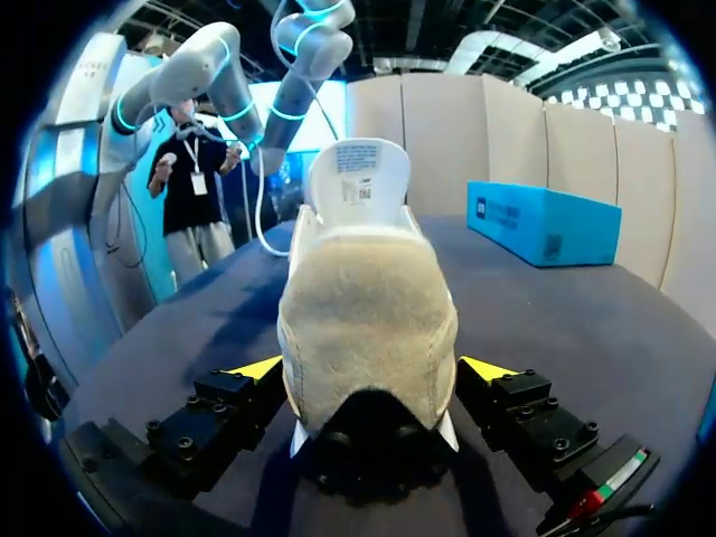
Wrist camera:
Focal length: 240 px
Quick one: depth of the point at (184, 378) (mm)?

~145 mm.

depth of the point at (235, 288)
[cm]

~32.2 cm.

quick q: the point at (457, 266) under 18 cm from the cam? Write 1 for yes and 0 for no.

0

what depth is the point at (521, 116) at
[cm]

~137.9 cm.

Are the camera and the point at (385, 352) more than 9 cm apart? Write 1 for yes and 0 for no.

0

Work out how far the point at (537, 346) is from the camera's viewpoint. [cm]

~17.5 cm.

